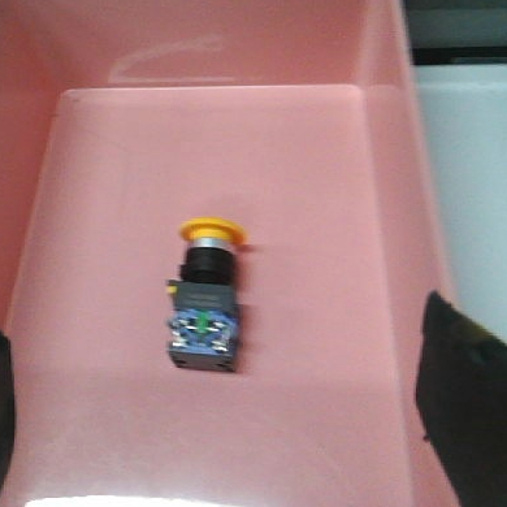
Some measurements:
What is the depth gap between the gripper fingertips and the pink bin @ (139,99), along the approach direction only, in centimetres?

About 35.2 cm

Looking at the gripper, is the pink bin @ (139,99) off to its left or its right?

Left

